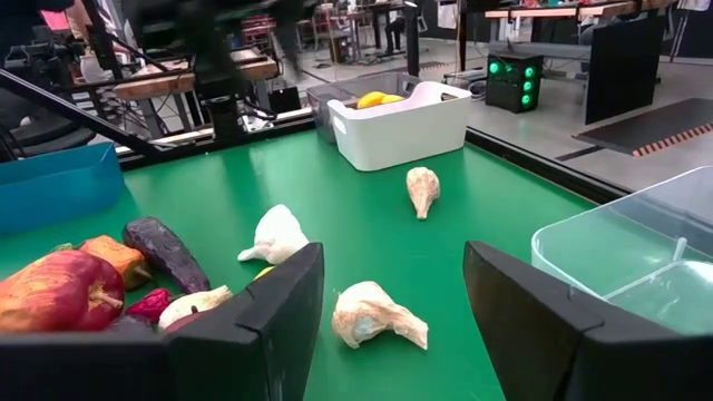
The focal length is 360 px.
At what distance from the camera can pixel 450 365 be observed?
240 millimetres

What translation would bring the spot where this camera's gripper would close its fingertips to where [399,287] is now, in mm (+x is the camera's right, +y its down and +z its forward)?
(27, 58, 203)

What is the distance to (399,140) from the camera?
0.518m

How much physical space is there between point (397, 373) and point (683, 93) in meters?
4.262

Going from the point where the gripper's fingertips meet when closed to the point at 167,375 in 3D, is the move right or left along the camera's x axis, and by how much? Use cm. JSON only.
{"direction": "left", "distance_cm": 3.0}

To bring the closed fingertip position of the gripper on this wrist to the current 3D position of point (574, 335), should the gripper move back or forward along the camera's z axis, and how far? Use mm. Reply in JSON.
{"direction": "back", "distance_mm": 51}

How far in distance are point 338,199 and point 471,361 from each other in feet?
0.880

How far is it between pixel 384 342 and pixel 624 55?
10.961 feet

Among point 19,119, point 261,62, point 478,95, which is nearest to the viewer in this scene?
point 261,62

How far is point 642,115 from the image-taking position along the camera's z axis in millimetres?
2847

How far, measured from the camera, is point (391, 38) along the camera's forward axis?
4.820 meters

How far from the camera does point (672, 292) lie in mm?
272

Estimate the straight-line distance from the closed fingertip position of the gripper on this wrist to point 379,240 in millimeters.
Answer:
270

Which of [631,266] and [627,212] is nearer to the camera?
[627,212]

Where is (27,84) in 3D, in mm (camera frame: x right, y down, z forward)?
(-531, -185, 582)

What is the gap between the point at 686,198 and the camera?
0.272 meters

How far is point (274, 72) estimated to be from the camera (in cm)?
201.1

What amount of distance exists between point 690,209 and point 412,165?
315 mm

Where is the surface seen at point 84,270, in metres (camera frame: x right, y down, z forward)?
(-0.212, 0.056, 0.280)

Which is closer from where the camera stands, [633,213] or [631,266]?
[633,213]

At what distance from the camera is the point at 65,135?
222.7cm

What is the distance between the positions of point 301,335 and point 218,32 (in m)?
0.317

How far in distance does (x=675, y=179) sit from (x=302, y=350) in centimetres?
30.3

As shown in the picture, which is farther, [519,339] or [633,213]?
[633,213]

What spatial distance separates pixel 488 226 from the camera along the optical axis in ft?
1.239

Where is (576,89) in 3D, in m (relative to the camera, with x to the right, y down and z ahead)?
(2.260, -1.112, 3.664)

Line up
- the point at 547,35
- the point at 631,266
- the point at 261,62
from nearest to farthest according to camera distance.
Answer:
the point at 631,266, the point at 261,62, the point at 547,35
